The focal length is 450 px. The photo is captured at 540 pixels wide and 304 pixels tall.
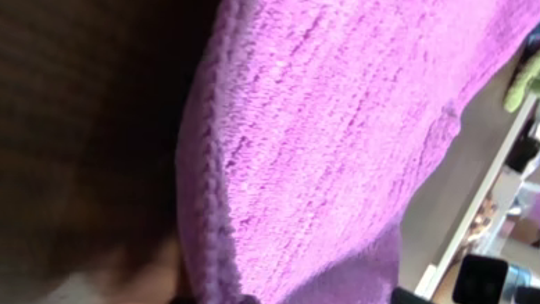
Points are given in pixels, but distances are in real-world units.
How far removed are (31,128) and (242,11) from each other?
0.162ft

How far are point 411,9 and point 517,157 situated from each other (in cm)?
120.1

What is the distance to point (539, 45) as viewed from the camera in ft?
1.836

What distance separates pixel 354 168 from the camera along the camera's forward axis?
19.9cm

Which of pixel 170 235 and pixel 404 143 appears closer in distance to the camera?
pixel 170 235

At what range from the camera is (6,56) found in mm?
60

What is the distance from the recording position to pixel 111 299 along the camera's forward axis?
105 mm

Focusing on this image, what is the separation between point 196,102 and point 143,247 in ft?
0.129

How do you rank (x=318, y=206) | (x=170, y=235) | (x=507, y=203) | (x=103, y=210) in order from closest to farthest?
(x=103, y=210), (x=170, y=235), (x=318, y=206), (x=507, y=203)

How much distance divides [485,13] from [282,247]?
0.628 feet

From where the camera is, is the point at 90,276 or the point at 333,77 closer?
the point at 90,276

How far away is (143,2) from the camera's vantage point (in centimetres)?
7.6

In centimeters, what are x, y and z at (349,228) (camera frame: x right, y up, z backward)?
(3.8, -3.8, -23.0)

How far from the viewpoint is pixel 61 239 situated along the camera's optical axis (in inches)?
3.27

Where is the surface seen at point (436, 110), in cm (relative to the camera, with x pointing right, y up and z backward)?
(9.5, 2.4, -27.7)

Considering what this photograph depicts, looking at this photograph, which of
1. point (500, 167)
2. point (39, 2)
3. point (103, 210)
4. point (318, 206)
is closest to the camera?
point (39, 2)

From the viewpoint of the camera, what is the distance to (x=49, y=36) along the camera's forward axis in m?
0.064

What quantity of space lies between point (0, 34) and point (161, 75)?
0.034 m

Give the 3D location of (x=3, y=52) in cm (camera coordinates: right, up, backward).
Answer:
(-3.8, 1.4, -5.9)

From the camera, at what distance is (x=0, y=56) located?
59 millimetres

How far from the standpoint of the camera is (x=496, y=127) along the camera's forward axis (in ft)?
2.300

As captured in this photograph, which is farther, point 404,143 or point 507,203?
point 507,203

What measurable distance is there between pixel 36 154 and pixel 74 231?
0.021 m
